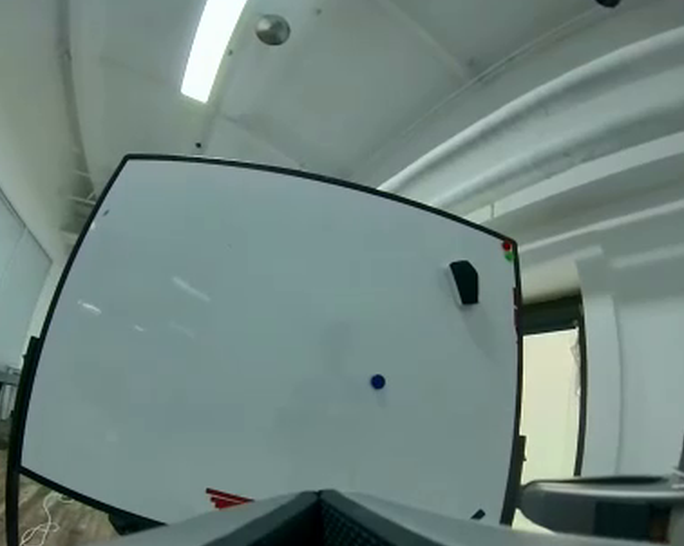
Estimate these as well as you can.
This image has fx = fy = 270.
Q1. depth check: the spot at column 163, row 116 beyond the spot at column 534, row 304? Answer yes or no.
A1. Yes

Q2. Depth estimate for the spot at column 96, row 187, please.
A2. 292.6 centimetres

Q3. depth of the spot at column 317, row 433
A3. 47.0 centimetres

